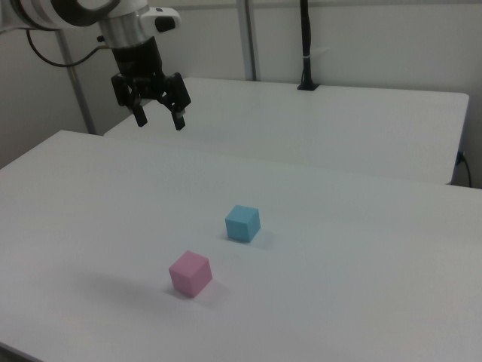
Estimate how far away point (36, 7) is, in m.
0.641
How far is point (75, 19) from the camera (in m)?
0.643
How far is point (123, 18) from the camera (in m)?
0.714
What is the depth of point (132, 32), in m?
0.728
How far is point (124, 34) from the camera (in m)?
0.727
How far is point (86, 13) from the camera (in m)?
0.642
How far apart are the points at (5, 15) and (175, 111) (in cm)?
29.7
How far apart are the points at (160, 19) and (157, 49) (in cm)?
5.7
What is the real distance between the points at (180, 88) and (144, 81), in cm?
6.8
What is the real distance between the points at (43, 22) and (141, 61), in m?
0.158
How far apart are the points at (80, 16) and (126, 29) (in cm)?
9.3
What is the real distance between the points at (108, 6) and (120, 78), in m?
0.183
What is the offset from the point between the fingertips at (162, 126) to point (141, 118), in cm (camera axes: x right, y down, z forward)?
-4.2, -1.6, 1.1
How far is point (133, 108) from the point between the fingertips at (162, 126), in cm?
6.2
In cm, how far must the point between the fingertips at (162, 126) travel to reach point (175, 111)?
6.3
